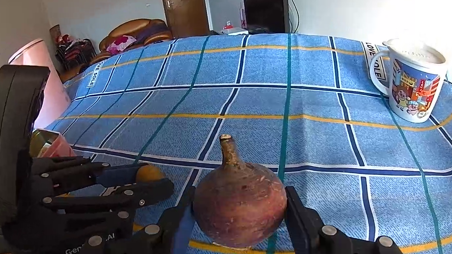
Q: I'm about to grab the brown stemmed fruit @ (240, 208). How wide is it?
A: Approximately 1.8 in.
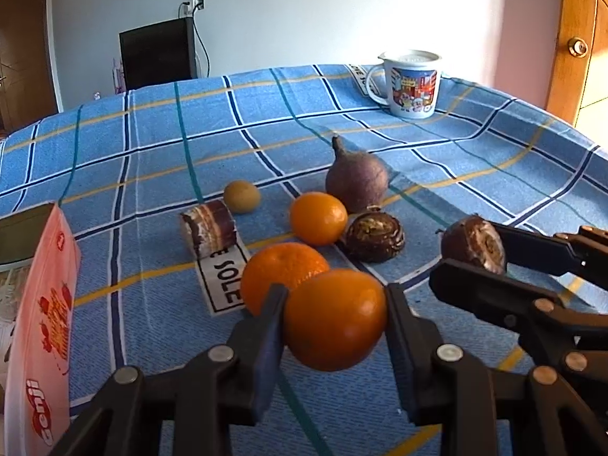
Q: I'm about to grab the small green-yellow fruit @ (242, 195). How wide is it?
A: Approximately 1.2 in.
